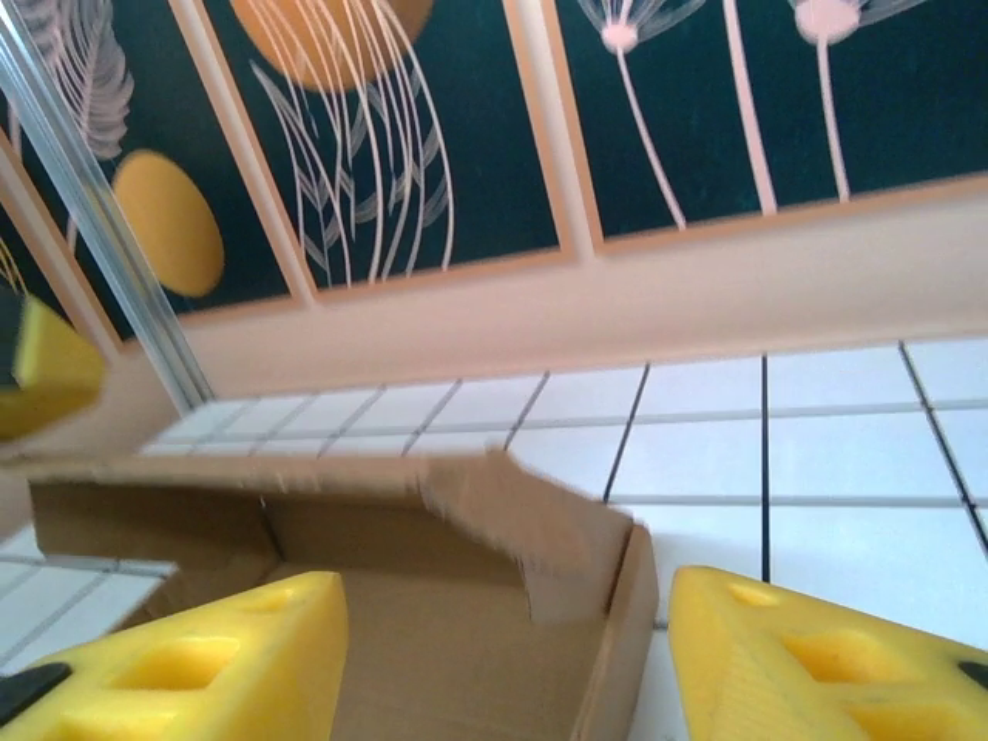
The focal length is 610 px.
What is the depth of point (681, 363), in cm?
55.3
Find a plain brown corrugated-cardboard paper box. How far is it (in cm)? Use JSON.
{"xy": [502, 593], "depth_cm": 35.7}
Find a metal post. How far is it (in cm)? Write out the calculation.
Location: (33, 93)
Edges: (72, 216), (112, 196)
Span in the image = sqrt((112 - 72)^2 + (216 - 196)^2) = 45 px
Real span: about 5.3 cm
Distance from the camera = focal length * real span / span in the image = 610 * 5.3 / 45 = 71.8 cm
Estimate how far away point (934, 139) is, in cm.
44.5
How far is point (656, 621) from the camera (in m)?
0.311
